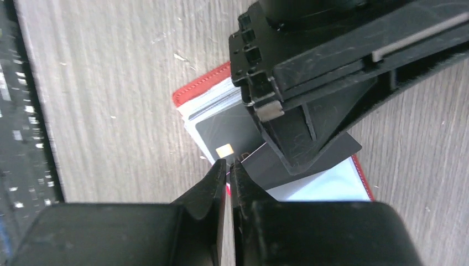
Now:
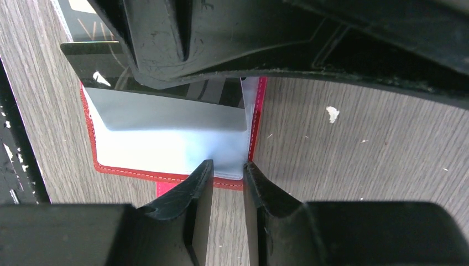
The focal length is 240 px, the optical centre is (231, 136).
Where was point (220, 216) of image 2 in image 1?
hidden
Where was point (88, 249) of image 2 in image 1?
on the gripper
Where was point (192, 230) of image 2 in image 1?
on the gripper
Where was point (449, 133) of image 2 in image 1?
[369, 158]
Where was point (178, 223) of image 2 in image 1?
on the gripper
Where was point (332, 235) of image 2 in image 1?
on the gripper
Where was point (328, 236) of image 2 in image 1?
on the gripper
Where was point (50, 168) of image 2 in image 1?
hidden
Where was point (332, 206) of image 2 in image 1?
on the gripper
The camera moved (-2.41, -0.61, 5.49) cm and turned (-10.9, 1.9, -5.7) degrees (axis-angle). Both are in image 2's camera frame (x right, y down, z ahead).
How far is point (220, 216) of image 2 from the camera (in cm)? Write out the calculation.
Match in image 1: hidden, so can't triangulate
Estimated depth ~ 17.7 cm
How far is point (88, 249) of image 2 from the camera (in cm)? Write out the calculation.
Match in image 1: it moves with the camera, so can't triangulate
Estimated depth ~ 3.0 cm
